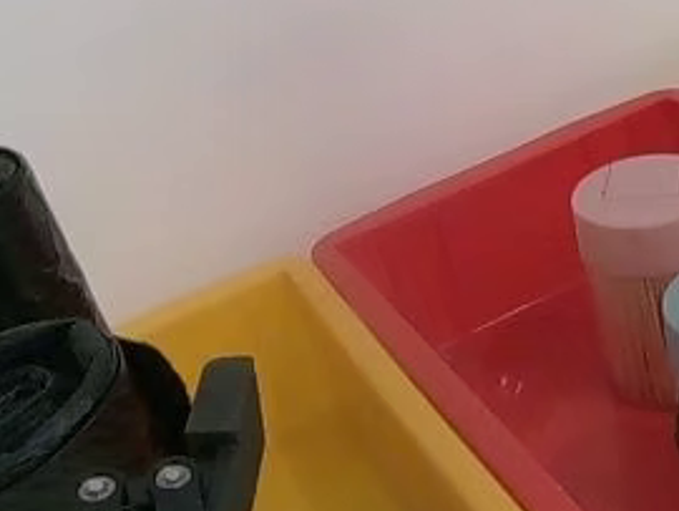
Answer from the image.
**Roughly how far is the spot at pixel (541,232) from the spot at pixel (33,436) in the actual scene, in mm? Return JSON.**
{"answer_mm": 299}

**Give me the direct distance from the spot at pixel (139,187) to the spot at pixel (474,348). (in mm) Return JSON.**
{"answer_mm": 154}

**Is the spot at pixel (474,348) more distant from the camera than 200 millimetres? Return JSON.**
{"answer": true}

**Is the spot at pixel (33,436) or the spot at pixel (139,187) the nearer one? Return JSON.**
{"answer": "spot at pixel (33,436)"}

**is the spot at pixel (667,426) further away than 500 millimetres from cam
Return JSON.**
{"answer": false}

